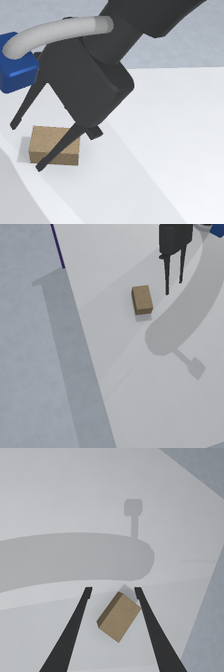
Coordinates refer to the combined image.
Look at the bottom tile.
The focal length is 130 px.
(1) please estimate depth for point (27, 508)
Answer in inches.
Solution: 11.0
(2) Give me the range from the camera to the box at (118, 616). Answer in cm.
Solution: 25.5
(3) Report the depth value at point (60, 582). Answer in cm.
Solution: 27.6
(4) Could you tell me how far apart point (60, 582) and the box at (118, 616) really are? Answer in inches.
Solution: 5.4
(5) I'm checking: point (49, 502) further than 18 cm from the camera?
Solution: yes
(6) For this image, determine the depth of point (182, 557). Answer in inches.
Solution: 13.7
